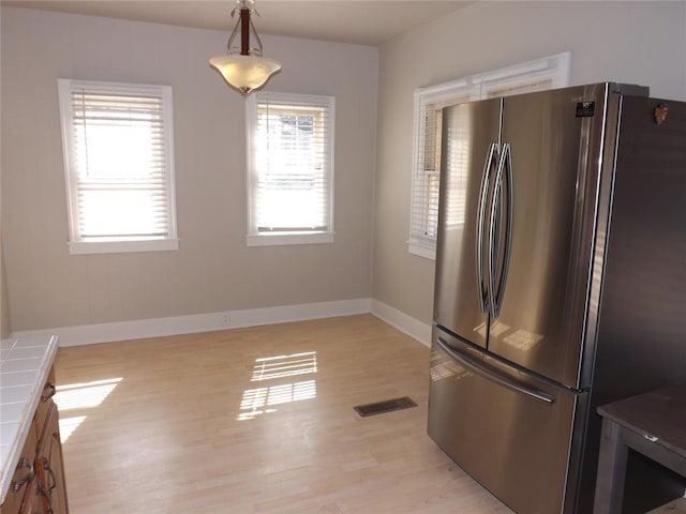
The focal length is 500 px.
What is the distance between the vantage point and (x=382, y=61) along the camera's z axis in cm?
494

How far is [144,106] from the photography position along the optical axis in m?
4.27

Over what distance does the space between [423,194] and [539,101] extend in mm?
2441

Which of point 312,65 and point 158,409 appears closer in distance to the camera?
point 158,409

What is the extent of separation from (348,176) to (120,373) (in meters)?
2.76

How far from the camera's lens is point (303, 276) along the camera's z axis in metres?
5.09

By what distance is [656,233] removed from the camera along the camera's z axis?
75.3 inches

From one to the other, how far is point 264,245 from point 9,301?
2.17 m

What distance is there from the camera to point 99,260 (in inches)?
170

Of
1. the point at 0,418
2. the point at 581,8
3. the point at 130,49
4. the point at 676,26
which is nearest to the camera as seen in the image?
the point at 0,418

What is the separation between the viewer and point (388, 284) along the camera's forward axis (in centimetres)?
506

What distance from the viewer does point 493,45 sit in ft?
11.5

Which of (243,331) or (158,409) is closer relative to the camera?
(158,409)

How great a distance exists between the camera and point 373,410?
126 inches

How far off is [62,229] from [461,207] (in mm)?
3424

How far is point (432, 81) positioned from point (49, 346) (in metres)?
3.52

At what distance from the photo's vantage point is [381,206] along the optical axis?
16.7 feet

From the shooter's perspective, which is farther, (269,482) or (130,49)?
(130,49)

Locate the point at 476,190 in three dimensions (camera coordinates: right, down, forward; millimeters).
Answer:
(612, -307, 2291)

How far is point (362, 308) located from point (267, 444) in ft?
8.92

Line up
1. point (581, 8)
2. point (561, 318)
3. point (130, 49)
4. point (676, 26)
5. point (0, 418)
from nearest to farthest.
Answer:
point (0, 418)
point (561, 318)
point (676, 26)
point (581, 8)
point (130, 49)

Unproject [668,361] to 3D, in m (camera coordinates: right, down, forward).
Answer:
(1.34, 0.43, 2.06)

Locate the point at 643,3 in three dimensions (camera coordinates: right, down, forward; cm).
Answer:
(150, -127, 250)
